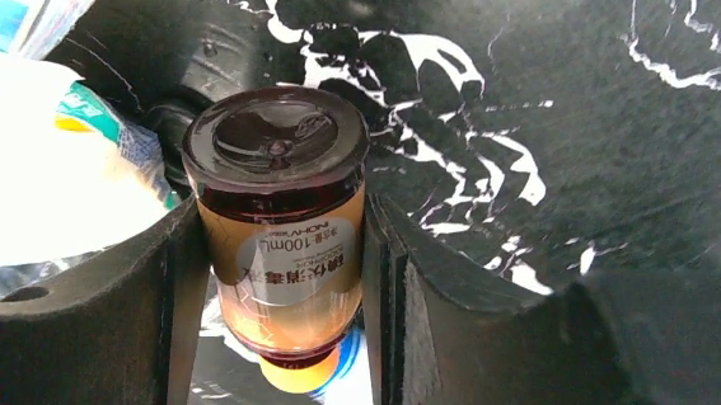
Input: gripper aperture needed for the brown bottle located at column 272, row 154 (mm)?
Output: About 38 mm, judging by the image.
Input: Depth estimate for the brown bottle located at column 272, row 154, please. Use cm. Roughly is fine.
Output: 12 cm from the camera.
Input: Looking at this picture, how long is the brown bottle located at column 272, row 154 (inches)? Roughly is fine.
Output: I'd say 3 in.
